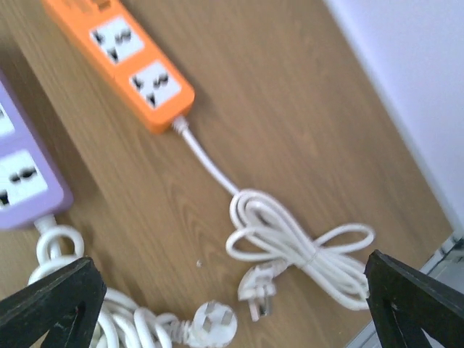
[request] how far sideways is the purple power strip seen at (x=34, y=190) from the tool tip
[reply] left: 5.7 inches
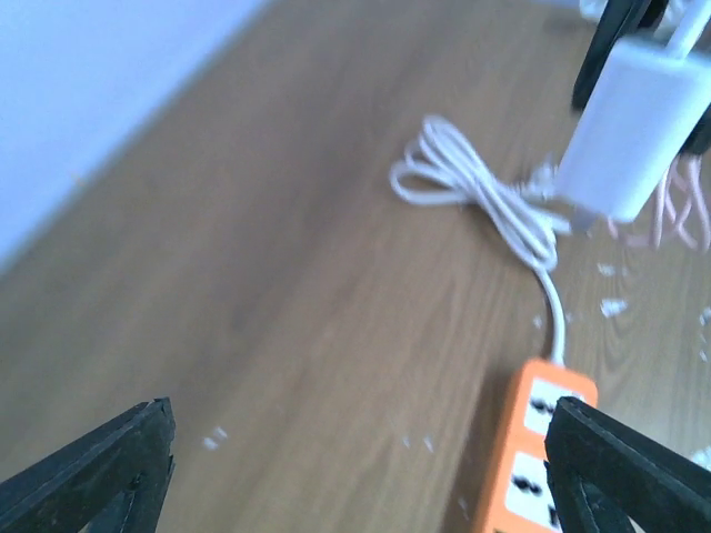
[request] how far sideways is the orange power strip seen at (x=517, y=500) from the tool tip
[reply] right: 3.7 inches
